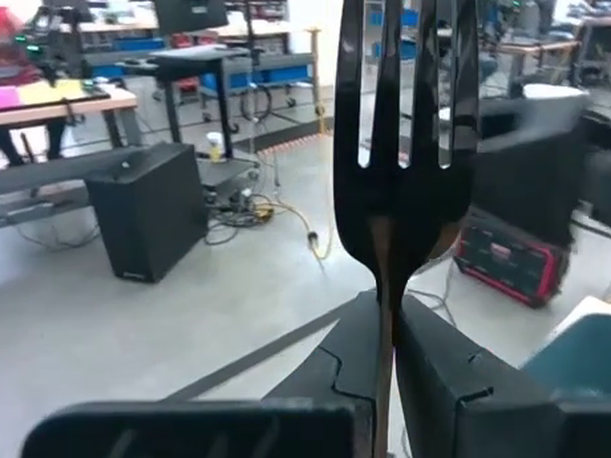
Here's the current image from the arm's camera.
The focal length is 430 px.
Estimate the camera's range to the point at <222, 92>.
3.19 m
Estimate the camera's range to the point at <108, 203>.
2.10 m
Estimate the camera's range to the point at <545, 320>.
1.87 m
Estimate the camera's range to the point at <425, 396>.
0.07 m
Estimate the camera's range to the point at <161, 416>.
0.04 m
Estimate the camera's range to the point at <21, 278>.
2.38 m
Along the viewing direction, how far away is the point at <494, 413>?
0.05 m
